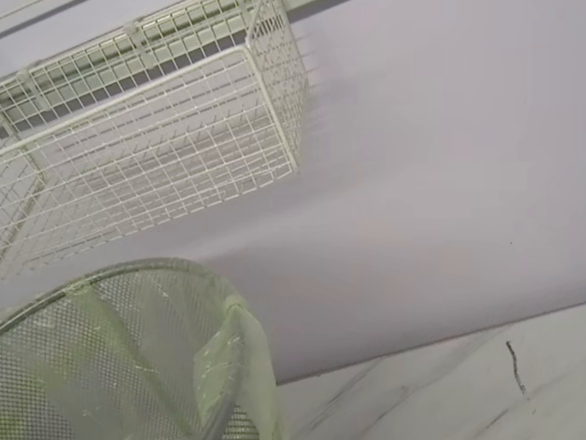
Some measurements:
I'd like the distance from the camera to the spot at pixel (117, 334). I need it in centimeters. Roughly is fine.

48 centimeters

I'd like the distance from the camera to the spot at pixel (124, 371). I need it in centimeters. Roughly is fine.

49 centimeters

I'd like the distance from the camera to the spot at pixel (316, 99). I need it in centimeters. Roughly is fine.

55 centimeters

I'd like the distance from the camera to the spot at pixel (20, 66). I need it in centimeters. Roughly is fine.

55 centimeters

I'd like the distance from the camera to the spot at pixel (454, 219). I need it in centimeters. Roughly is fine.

61 centimeters

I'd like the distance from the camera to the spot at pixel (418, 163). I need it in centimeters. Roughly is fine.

58 centimeters

